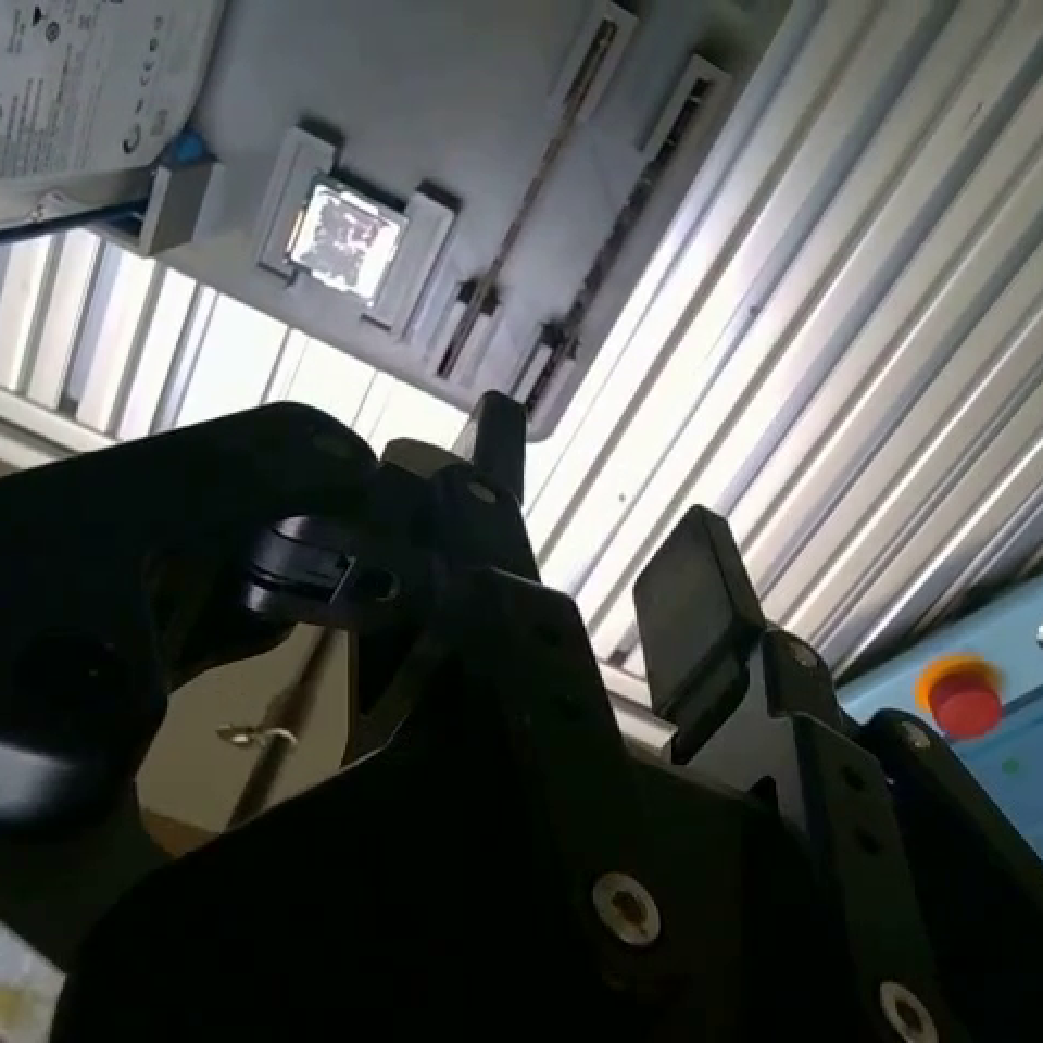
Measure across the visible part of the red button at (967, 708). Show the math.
True span ≈ 3.1 cm
Endpoints: (950, 673), (981, 736)
Span in the image = √((981 - 950)² + (736 - 673)²) = 70 px
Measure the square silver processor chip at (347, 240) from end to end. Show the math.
True span ≈ 3.6 cm
Endpoints: (301, 218), (390, 262)
Span in the image = √((390 - 301)² + (262 - 218)²) = 99 px
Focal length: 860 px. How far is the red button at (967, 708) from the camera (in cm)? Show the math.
Distance from the camera = focal length × true span / span in the image = 860 × 3.1 / 70 = 38.1 cm
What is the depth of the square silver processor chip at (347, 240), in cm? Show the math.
Distance from the camera = focal length × true span / span in the image = 860 × 3.6 / 99 = 31.3 cm
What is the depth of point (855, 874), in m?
0.077
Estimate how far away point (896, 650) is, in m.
0.422
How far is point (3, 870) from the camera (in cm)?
6.0
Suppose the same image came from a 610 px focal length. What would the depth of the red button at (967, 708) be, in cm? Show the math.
Distance from the camera = focal length × true span / span in the image = 610 × 3.1 / 70 = 27.0 cm
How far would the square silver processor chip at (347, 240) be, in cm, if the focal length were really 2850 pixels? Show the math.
Distance from the camera = focal length × true span / span in the image = 2850 × 3.6 / 99 = 103.6 cm
